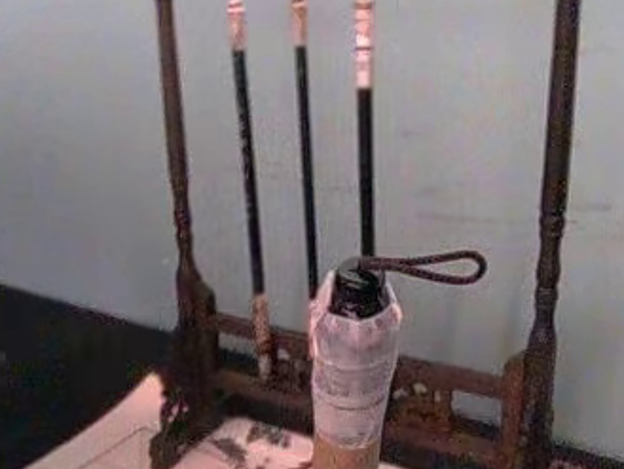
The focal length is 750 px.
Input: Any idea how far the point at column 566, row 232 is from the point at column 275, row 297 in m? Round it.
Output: 0.27
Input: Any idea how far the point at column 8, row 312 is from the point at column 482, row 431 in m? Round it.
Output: 0.56
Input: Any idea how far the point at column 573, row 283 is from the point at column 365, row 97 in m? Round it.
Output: 0.21
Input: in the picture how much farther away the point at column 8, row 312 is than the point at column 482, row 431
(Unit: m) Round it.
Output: 0.28
